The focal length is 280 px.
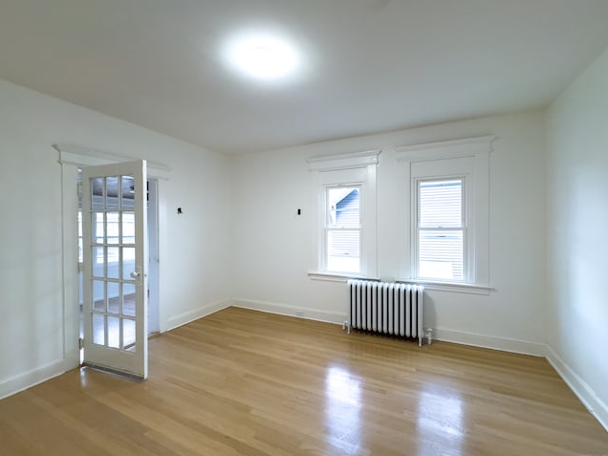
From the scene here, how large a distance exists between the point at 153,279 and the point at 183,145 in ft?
6.51

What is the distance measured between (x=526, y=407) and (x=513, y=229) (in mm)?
1826

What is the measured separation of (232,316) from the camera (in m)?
4.49

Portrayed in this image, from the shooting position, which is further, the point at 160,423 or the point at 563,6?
the point at 160,423

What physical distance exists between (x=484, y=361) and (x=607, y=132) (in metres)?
2.36

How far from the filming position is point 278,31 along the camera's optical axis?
1.81 metres

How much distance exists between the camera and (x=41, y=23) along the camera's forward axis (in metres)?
1.74

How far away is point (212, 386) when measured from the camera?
2558mm

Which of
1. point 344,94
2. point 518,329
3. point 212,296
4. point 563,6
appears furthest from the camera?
point 212,296

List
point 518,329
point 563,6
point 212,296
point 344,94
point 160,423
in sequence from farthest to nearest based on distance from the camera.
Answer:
1. point 212,296
2. point 518,329
3. point 344,94
4. point 160,423
5. point 563,6

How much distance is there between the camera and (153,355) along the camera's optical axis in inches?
125

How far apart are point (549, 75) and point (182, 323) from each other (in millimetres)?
5043

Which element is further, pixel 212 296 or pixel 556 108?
pixel 212 296

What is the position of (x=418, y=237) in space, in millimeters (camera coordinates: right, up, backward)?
(1505, -126, -3688)

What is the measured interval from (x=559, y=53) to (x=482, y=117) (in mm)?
1262

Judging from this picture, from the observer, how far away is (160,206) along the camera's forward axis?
12.6 feet

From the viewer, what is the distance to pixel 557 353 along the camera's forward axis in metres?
2.83

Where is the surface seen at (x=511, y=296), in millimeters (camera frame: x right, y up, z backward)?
(2401, -796, -3230)

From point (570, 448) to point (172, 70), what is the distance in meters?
3.93

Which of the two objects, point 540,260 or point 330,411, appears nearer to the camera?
point 330,411

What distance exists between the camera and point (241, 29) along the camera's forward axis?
5.86 feet

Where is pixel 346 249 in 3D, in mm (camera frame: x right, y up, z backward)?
(639, -317, -4207)

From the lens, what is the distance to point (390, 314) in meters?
3.59
